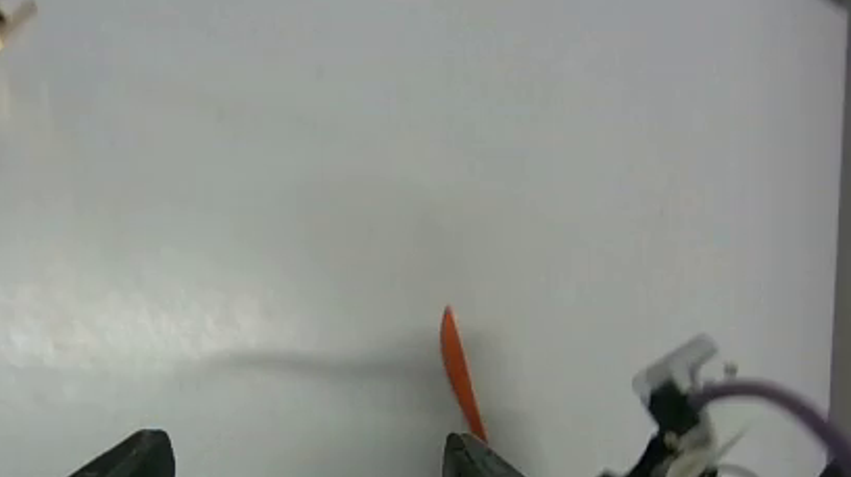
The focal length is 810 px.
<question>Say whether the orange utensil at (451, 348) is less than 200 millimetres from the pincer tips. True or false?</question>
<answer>false</answer>
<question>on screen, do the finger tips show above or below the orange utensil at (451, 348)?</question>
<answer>below</answer>
